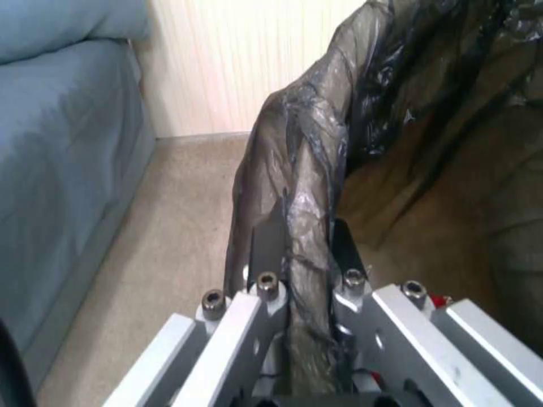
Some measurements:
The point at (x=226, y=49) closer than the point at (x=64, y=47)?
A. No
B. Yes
A. No
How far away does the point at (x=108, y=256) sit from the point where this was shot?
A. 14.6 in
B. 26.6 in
B. 26.6 in
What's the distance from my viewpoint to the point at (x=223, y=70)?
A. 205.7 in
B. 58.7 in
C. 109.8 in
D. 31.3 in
D. 31.3 in
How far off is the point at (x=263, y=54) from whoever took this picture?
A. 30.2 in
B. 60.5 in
A. 30.2 in
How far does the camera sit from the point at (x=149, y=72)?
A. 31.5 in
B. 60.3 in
A. 31.5 in
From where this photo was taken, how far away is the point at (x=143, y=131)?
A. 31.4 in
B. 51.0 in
A. 31.4 in
